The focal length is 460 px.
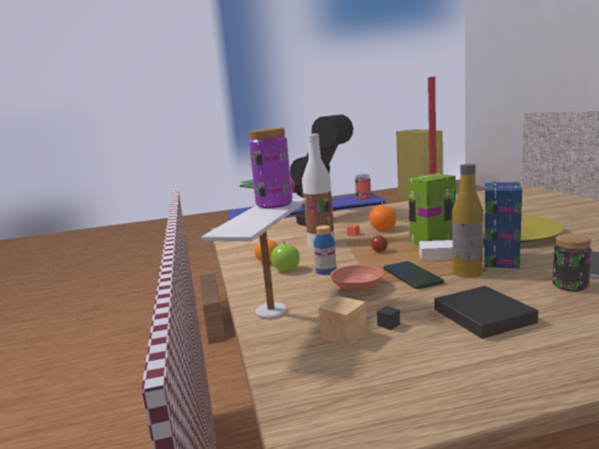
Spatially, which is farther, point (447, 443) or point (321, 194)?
point (321, 194)

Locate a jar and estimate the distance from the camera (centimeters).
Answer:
(270,167), 85.2 centimeters

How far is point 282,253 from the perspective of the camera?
1064 millimetres

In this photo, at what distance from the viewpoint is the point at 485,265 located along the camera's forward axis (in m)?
1.006

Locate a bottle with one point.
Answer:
[324,251]

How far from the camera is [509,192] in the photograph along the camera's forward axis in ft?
3.117

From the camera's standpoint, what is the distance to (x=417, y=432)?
531 millimetres

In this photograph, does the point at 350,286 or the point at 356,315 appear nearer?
the point at 356,315

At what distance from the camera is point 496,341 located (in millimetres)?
708

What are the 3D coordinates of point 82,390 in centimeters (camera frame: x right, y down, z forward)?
(-93.2, 71.5, 198.9)

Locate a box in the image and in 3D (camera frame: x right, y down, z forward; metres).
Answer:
[430,207], at (0.326, -0.043, 1.144)

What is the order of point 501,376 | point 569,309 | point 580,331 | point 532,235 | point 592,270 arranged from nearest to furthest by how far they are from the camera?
1. point 501,376
2. point 580,331
3. point 569,309
4. point 592,270
5. point 532,235

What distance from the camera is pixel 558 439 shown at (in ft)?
4.854

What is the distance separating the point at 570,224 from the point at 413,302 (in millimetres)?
672

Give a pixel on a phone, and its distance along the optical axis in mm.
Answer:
[414,275], 975 mm

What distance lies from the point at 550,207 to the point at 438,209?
54.3 centimetres

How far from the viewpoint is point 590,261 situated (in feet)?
2.757

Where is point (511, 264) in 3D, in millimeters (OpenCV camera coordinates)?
(452, 85, 985)

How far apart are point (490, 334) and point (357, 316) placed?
0.680 feet

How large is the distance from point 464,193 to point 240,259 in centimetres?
58.6

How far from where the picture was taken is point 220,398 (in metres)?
1.845
